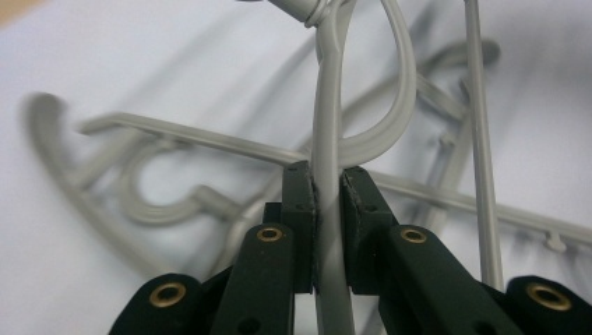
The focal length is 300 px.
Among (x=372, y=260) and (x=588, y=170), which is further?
(x=588, y=170)

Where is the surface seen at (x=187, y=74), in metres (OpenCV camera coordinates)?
(-0.087, -0.075, 0.242)

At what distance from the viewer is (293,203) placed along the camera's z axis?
0.079 m

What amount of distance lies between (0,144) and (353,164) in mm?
246

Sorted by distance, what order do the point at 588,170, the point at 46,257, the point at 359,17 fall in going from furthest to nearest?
the point at 359,17 → the point at 588,170 → the point at 46,257

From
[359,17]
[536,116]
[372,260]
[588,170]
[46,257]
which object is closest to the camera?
[372,260]

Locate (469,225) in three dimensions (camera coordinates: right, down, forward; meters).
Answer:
(0.108, 0.036, 0.187)

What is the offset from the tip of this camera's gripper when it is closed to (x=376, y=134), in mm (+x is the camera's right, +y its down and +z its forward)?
(22, -21, 7)

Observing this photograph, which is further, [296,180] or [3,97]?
[3,97]

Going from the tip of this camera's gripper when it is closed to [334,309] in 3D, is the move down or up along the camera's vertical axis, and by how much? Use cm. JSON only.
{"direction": "down", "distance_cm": 2.8}

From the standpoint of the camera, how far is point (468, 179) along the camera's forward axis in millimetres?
202

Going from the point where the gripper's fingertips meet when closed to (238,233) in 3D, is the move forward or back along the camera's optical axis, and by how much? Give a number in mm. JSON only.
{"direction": "forward", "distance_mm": 61}

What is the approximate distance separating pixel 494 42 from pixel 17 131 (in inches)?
15.13

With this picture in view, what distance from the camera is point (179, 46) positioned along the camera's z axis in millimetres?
257

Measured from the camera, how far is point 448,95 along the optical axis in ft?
0.772

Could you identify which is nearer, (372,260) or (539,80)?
(372,260)

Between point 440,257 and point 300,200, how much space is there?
0.115 feet

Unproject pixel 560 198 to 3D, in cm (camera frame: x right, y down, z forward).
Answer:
(17.2, 2.0, 19.6)

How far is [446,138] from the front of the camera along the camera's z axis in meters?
0.212

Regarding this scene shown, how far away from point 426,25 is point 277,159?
19.5 cm

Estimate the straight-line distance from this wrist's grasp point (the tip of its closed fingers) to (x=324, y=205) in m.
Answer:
0.027

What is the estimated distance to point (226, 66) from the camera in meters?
0.247

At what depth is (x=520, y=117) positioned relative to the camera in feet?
0.741

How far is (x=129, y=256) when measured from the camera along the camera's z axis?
0.175 meters

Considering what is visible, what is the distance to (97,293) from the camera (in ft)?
0.541

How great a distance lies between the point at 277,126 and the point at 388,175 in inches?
3.34

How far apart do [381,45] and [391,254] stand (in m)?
0.237
